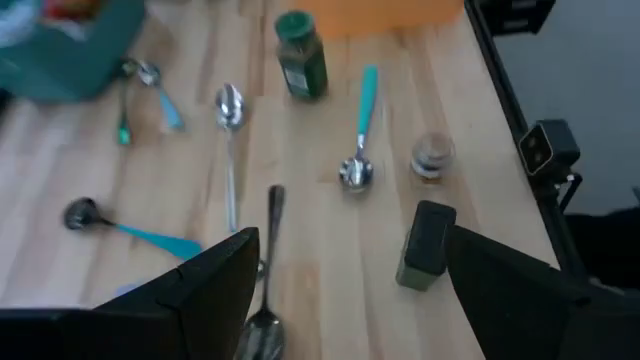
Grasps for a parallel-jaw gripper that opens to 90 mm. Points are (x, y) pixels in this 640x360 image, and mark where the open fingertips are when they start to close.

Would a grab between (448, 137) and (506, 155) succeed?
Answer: No

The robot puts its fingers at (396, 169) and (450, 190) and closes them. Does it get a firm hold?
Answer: No

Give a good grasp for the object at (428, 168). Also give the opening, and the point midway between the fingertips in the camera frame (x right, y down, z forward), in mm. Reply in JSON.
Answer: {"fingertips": [[402, 154], [459, 171]], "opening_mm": 60, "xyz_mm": [112, -21, 338]}

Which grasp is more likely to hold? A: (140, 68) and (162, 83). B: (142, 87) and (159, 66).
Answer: B

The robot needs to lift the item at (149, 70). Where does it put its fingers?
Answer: [[148, 60], [151, 92]]

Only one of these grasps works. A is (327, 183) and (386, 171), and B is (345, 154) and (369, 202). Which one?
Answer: A

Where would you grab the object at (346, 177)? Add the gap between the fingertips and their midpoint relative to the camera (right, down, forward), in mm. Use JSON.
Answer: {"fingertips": [[330, 175], [382, 172]], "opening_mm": 59, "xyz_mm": [38, -10, 369]}

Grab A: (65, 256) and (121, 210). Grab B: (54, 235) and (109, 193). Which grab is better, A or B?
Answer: B

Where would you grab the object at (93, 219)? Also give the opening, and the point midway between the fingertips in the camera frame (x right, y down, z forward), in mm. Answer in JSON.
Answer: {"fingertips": [[62, 237], [108, 202]], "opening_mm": 62, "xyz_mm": [-285, 44, 386]}

